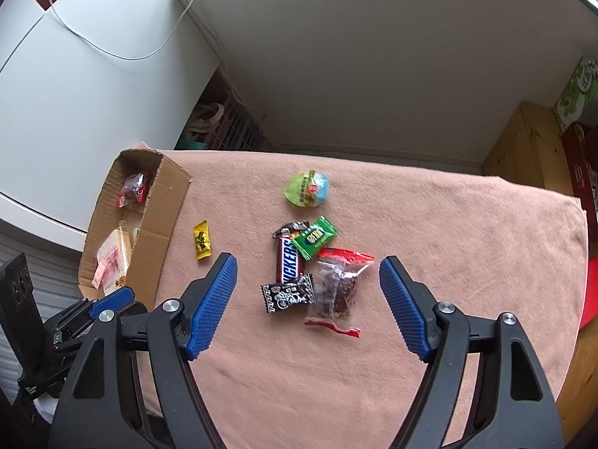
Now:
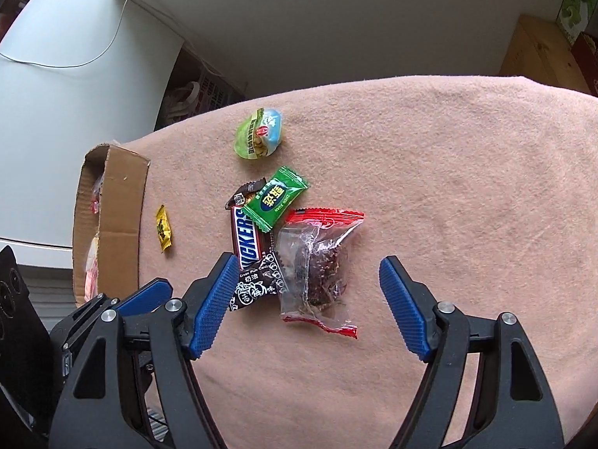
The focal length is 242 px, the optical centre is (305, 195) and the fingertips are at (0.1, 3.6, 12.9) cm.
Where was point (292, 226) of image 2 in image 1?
[324, 258]
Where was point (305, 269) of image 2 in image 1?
[334, 286]
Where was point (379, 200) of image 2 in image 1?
[384, 250]
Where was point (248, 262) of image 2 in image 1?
[288, 278]
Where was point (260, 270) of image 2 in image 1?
[298, 285]
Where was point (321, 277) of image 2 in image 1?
[345, 293]
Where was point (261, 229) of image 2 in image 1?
[304, 257]
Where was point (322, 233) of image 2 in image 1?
[347, 266]
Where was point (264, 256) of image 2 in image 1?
[301, 275]
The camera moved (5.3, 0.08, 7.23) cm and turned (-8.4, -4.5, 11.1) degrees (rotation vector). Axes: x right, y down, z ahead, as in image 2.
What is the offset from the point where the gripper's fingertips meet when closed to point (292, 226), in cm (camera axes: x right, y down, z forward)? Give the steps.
Match in image 1: (324, 258)
Lens distortion: small
Corrected for the turn = (324, 258) rotated by (8.4, 4.5, -11.1) degrees = (351, 215)
Shift in x = 351 - 292 = 59 px
Pixels from centre = 351 - 305 = 46 px
Depth = (focal length × move right - pixels from centre × move ahead) / shift = (242 × 5.3 - 46 × 7.23) / 59 = (1282.6 - 332.58) / 59 = 950.02 / 59 = 16.1 cm
Right of the camera = (x - centre x) × depth / focal length = (292 - 305) × 16.1 / 242 = -0.9 cm
Down from the camera = (y - centre y) × depth / focal length = (226 - 195) × 16.1 / 242 = 2.1 cm
Offset = (right, down, depth) - fingertips = (-0.9, 2.1, 16.1) - (0.1, 3.6, 12.9) = (-1.0, -1.5, 3.2) cm
Between the fingers? no
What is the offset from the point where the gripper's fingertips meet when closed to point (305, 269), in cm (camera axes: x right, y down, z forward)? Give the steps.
Match in image 1: (334, 286)
Lens distortion: small
Corrected for the turn = (334, 286) rotated by (8.4, 4.5, -11.1) degrees = (365, 240)
Shift in x = 365 - 305 = 60 px
Pixels from centre = 365 - 305 = 60 px
Depth = (focal length × move right - pixels from centre × move ahead) / shift = (242 × 5.3 - 60 × 7.23) / 60 = (1282.6 - 433.8) / 60 = 848.8 / 60 = 14.1 cm
Right of the camera = (x - centre x) × depth / focal length = (305 - 305) × 14.1 / 242 = 0.0 cm
Down from the camera = (y - centre y) × depth / focal length = (269 - 195) × 14.1 / 242 = 4.3 cm
Offset = (right, down, depth) - fingertips = (0.0, 4.3, 14.1) - (0.1, 3.6, 12.9) = (-0.1, 0.7, 1.2) cm
Between the fingers? maybe
